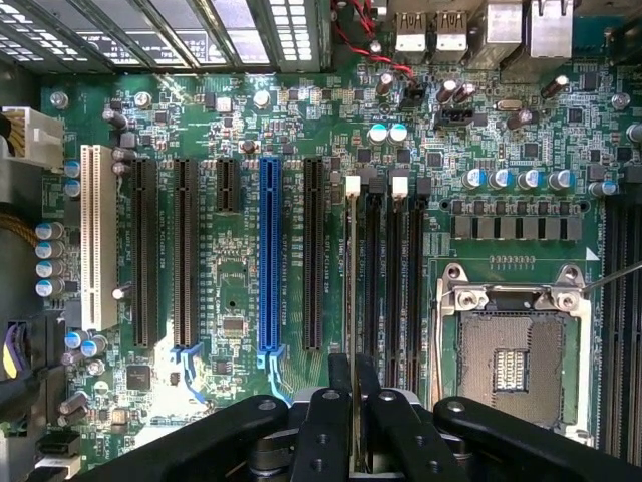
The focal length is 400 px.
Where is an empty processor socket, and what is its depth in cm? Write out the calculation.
Location: (512, 351)
Endpoints: (461, 361), (562, 370)
Apparent size = √((562 − 461)² + (370 − 361)²) = 101 px
Real size ≈ 4.9 cm
Depth = focal length × real size ÷ apparent size = 400 × 4.9 ÷ 101 = 19.4 cm
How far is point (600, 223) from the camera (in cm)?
18.7
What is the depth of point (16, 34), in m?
0.156
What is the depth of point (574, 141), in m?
0.186
